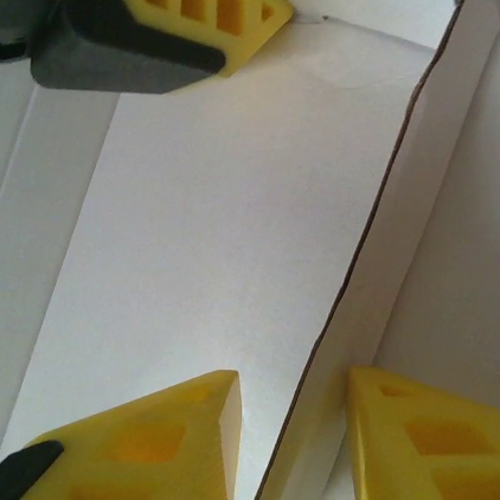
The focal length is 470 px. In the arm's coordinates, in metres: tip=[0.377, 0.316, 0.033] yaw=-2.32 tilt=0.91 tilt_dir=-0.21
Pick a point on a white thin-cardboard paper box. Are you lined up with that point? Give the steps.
White thin-cardboard paper box: at (238, 192)
Going straight down, the gripper lands at: (292, 393)
Error right in the picture ≈ -0.028 m
Error up in the picture ≈ 0.053 m
Picture right, in the arm's axes = (cos(yaw), sin(yaw)) = (cos(-2.32), sin(-2.32)) = (-0.681, -0.732)
Picture up, in the arm's axes = (-sin(yaw), cos(yaw)) = (0.732, -0.681)
Move = error right × picture right + error up × picture up = -0.028 × (-0.681, -0.732) + 0.053 × (0.732, -0.681) = (0.058, -0.016) m
Goal = tip + move = (0.377, 0.316) + (0.058, -0.016) = (0.435, 0.300) m
Length of the move = √(0.058² + (-0.016)²) = 0.060 m
Lined up (within 0.02 m)? 0.060 ≥ 0.02, so no
